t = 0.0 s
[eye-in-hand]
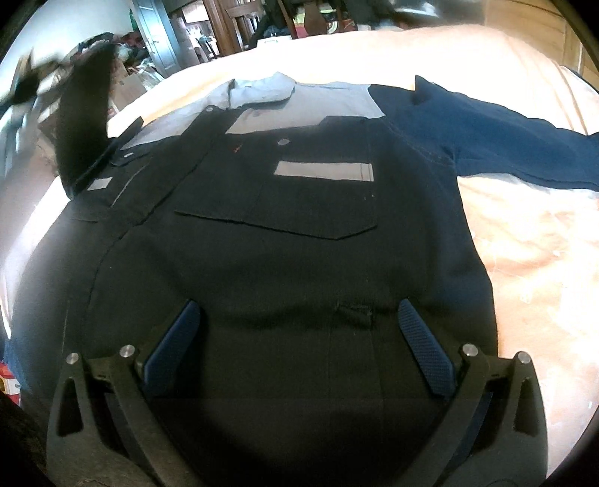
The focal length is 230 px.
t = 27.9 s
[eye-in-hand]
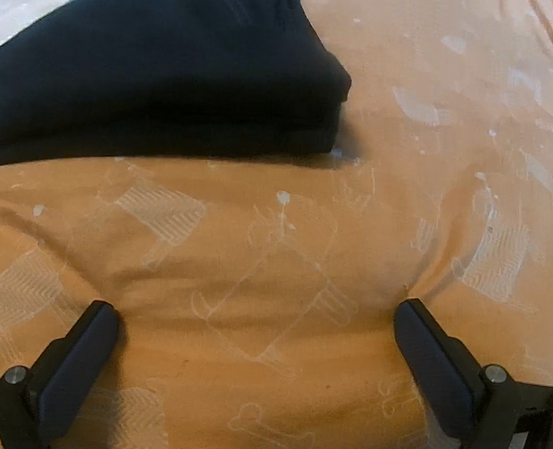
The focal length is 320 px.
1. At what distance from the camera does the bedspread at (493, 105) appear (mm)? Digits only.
198
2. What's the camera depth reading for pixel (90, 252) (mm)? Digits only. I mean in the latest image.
134
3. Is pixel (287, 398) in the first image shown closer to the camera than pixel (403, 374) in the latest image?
yes
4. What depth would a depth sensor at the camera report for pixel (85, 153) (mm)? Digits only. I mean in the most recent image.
157
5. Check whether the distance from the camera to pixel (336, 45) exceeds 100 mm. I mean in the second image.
yes
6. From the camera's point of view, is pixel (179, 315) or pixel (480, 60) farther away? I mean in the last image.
pixel (480, 60)
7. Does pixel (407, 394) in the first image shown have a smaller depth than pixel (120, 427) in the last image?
yes
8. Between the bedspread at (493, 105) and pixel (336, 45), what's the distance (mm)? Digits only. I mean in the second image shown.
133
